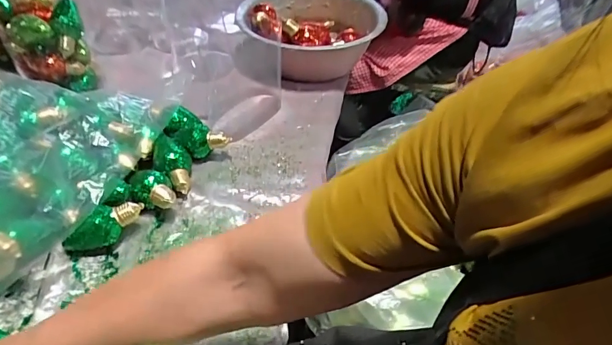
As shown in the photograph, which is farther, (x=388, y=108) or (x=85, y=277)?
(x=388, y=108)

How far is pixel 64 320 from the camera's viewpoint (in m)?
0.301

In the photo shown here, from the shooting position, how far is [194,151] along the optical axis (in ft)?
2.038

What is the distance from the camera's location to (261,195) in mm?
593

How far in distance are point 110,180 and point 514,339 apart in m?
0.490

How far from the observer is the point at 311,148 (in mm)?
682

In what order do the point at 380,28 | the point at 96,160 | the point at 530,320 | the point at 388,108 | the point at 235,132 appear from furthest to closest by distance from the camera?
the point at 388,108 → the point at 380,28 → the point at 235,132 → the point at 96,160 → the point at 530,320

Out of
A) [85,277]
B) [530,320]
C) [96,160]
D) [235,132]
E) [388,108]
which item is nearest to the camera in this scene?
[530,320]

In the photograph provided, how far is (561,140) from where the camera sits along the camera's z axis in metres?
0.173

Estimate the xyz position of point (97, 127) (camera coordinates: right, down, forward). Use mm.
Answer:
(-286, -62, 563)

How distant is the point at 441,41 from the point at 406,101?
0.867m

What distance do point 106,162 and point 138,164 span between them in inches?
1.97

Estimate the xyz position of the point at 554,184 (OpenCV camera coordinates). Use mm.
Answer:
(103, 5, 174)

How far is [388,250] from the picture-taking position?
0.234 m

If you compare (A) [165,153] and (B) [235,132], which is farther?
(B) [235,132]

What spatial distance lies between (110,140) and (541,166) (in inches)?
20.88

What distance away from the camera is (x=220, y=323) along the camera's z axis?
0.983 ft

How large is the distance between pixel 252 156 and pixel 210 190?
0.094 meters

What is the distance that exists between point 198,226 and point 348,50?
431 millimetres

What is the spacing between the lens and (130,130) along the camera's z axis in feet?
1.926

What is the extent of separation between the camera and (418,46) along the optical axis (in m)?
1.107

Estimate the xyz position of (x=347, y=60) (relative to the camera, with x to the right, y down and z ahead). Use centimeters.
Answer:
(7.8, -21.2, 79.1)

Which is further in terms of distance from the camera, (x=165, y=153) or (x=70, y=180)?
(x=165, y=153)
